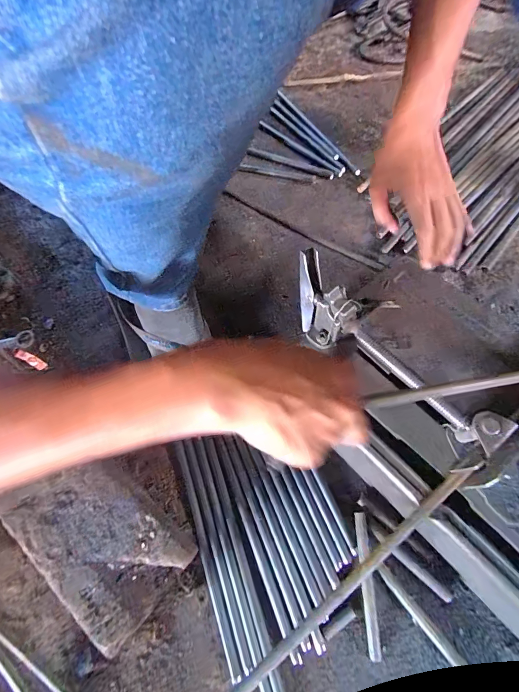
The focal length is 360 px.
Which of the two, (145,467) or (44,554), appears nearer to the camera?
(44,554)

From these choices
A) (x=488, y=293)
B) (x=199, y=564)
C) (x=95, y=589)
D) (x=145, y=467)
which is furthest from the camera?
(x=488, y=293)

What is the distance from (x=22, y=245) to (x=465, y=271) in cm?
75.6

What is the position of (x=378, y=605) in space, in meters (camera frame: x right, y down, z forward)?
(0.129, 0.283, 0.395)

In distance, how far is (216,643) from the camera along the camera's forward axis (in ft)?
1.309

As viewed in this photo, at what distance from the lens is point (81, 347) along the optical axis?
22.53 inches

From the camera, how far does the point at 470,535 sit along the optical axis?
0.364 meters

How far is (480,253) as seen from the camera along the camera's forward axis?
576 mm

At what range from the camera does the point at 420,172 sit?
38.6 centimetres

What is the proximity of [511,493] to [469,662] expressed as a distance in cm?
17.8

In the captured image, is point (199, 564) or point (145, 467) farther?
point (145, 467)

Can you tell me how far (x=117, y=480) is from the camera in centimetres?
42.7

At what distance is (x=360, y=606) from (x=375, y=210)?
1.462 feet

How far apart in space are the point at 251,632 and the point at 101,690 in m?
0.172

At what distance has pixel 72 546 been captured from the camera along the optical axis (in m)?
0.395

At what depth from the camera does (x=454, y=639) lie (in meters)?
0.382

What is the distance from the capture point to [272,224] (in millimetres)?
636

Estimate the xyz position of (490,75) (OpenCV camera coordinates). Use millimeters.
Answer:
(520, -609, 815)

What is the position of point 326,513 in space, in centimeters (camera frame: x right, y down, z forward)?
(8.1, 20.2, 43.7)

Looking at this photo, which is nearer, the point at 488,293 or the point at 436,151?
the point at 436,151

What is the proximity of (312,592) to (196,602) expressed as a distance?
0.435 feet

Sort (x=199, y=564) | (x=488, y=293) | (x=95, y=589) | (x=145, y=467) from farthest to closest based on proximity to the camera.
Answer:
(x=488, y=293) > (x=145, y=467) > (x=199, y=564) > (x=95, y=589)

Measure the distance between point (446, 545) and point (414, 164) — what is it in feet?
1.335
